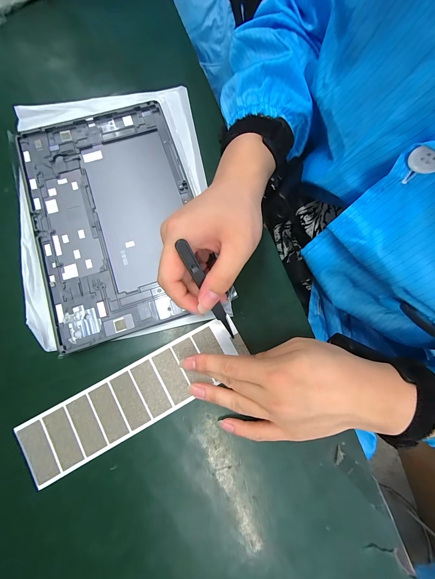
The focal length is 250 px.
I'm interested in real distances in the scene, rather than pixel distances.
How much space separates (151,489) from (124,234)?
0.243 metres

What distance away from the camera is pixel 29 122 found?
0.967ft

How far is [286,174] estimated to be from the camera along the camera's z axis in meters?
0.268

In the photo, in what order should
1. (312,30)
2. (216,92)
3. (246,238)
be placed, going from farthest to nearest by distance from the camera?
1. (216,92)
2. (312,30)
3. (246,238)

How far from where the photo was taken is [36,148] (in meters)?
0.282

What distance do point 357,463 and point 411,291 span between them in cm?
16.0

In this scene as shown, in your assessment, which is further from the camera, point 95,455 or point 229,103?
point 229,103

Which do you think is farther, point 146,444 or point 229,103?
point 229,103

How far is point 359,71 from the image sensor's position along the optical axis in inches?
7.24

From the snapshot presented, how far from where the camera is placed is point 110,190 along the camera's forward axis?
0.276 metres

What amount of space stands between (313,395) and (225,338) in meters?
0.091

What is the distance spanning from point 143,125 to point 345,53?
213 millimetres

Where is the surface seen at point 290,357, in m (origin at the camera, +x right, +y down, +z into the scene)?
(0.059, 0.055, 0.205)

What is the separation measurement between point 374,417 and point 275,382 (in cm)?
7.9

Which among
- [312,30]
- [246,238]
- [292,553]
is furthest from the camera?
[312,30]

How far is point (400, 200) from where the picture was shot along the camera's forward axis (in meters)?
0.178

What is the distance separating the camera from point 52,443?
223 mm

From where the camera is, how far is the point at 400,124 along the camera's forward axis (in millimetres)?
157

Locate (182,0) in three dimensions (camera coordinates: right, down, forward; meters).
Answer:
(-0.069, -0.568, 0.491)

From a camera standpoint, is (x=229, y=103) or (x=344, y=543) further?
(x=229, y=103)

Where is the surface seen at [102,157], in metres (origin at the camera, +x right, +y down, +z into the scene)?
(-0.131, -0.151, 0.285)

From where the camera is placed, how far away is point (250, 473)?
22.2 centimetres
